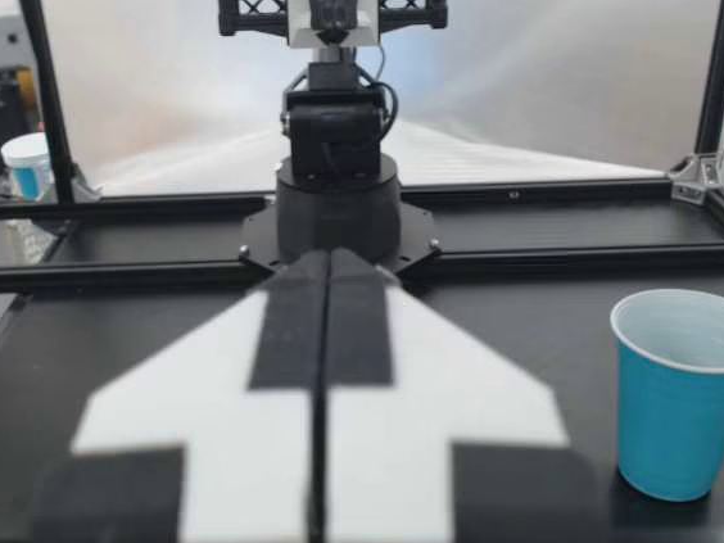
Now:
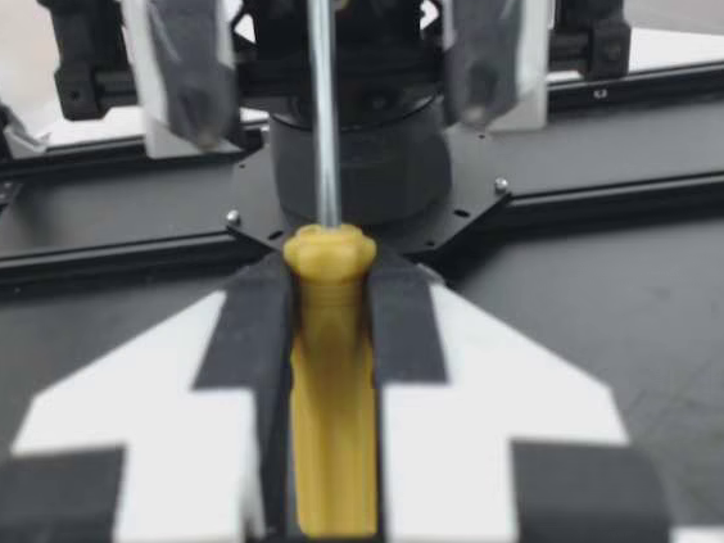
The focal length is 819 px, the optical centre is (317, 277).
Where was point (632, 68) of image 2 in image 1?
[541, 180]
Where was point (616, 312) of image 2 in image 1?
[503, 327]
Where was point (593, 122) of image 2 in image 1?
[508, 213]
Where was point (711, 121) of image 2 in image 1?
[591, 219]
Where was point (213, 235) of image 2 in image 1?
[228, 262]
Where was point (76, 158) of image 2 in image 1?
[122, 206]
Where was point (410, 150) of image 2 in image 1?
[372, 211]
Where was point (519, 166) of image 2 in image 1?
[449, 234]
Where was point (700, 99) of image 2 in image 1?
[586, 204]
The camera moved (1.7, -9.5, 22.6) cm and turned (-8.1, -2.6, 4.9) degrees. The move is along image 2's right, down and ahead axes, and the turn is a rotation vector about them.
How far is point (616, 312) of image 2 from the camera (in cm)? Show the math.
Same point in image 1: (503, 327)
Lens distortion: small
Without the rotation = (503, 327) rotated by (8.1, 2.6, -4.9) degrees = (542, 193)
Disparity in y = 193 − 312 = -119 px
Pixels from centre = 193 − 277 = -84 px
Depth = (focal length × move down − pixels from centre × move ahead) ÷ disparity = (819 × (-9.5) − (-84) × 22.6) ÷ (-119) = (-7780.5 − (-1898.4)) ÷ (-119) = -5882.1 ÷ (-119) = 49.4 cm
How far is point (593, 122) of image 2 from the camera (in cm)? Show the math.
Same point in image 1: (508, 213)
Lens distortion: small
Without the rotation = (508, 213) rotated by (8.1, 2.6, -4.9) degrees = (541, 75)
Disparity in x = 541 − 593 = -52 px
Pixels from centre = 541 − 317 = 224 px
Depth = (focal length × move right − pixels from centre × move ahead) ÷ disparity = (819 × 1.7 − 224 × 22.6) ÷ (-52) = (1392.3 − 5062.4) ÷ (-52) = -3670.1 ÷ (-52) = 70.6 cm
